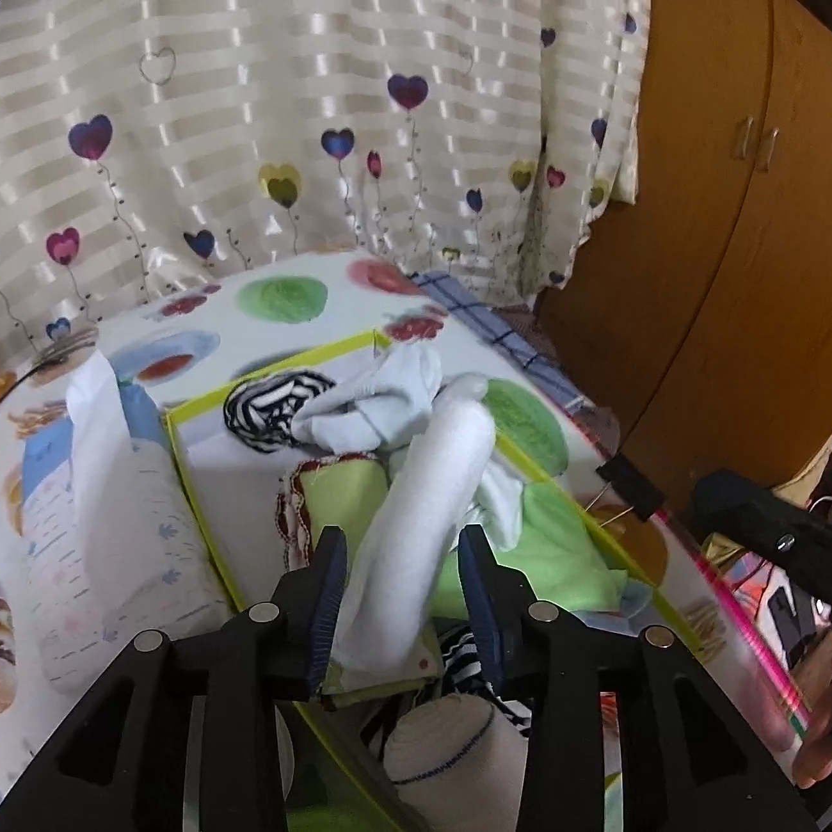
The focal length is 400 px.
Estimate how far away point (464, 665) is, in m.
0.131
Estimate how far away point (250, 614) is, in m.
0.076
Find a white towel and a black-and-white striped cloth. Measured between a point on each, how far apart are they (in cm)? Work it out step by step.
White towel: pixel (384, 406), depth: about 18.2 cm
Black-and-white striped cloth: pixel (260, 408), depth: about 20.9 cm
Gap in the image plane: about 7.0 cm
Depth gap = 20.9 - 18.2 = 2.7 cm
Distance = sqrt(gap in the image plane^2 + depth gap^2) = sqrt(7.0^2 + 2.7^2) = 7.5 cm
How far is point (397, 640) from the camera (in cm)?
11.9
